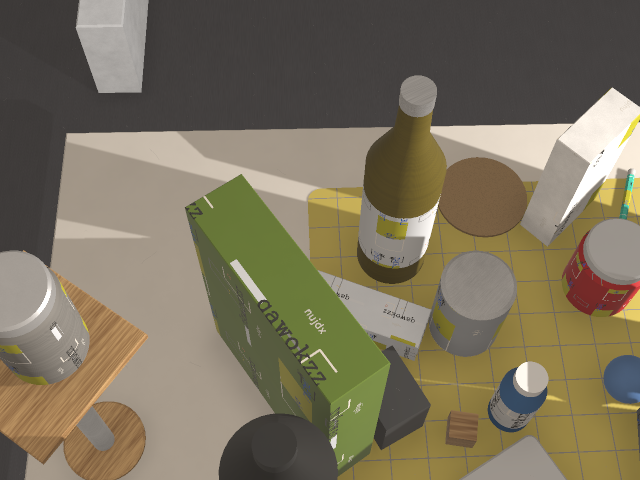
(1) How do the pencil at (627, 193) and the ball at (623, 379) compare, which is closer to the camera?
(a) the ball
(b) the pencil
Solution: (a) the ball
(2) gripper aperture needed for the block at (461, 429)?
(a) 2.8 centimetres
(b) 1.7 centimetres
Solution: (a) 2.8 centimetres
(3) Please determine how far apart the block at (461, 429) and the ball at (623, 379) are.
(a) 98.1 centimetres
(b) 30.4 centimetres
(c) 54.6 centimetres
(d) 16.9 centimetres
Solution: (d) 16.9 centimetres
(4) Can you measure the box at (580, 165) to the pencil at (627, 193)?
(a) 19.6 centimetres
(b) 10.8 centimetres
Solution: (a) 19.6 centimetres
